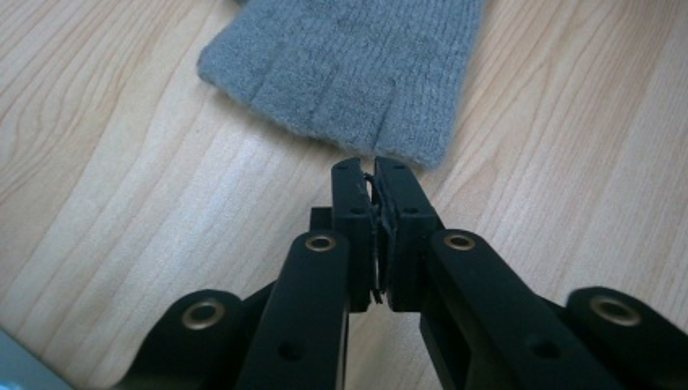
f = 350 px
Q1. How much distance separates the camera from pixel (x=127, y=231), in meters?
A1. approx. 0.120 meters

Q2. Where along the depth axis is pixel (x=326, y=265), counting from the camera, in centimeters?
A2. approx. 6.8 centimeters

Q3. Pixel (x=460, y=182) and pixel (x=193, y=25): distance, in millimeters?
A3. approx. 125 millimeters

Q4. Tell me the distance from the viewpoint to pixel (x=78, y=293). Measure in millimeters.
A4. approx. 114 millimeters

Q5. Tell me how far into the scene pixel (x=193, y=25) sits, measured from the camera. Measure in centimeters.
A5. approx. 14.6 centimeters

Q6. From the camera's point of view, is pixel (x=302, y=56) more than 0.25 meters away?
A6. no

